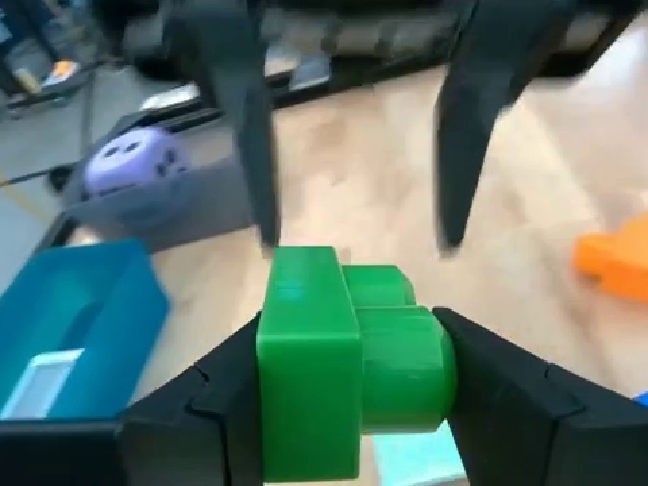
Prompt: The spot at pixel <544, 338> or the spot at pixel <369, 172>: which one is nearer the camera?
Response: That's the spot at pixel <544, 338>.

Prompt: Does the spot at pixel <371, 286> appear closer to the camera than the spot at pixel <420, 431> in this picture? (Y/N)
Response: N

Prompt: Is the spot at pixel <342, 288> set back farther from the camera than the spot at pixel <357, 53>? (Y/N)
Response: N

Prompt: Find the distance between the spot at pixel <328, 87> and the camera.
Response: I'd estimate 22.3in.

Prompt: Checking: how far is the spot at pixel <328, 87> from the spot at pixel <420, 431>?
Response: Somewhere around 21.1in.

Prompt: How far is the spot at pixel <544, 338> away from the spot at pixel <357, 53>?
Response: Roughly 8.2in in a straight line.

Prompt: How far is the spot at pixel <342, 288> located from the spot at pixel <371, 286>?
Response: Approximately 0.7in.

